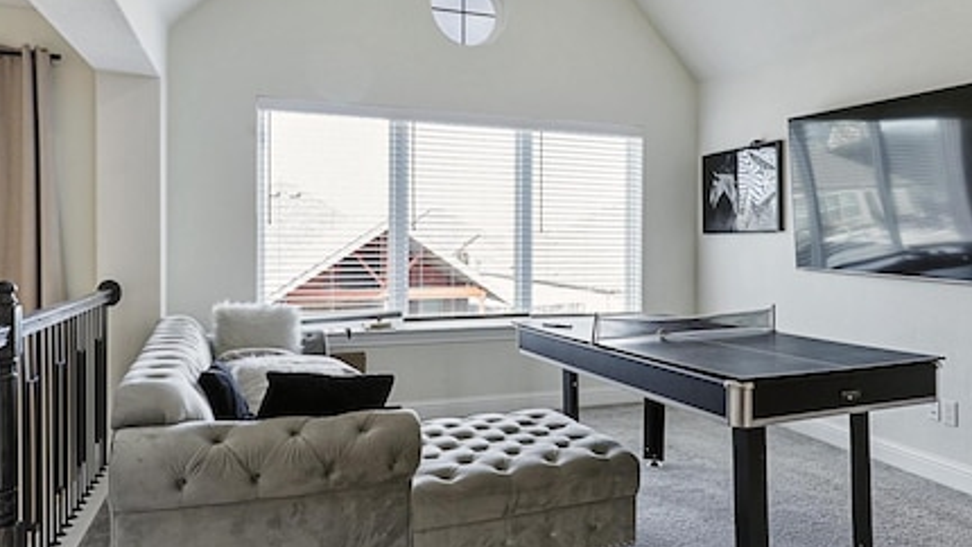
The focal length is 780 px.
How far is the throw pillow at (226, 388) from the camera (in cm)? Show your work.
Edges: (211, 364), (242, 420)
Physical span ≈ 21.5 cm
Span in pixels = √((242 − 211)² + (420 − 364)²) = 64 px
Distance = focal length × physical span / span in pixels = 780 × 21.5 / 64 = 262.0 cm
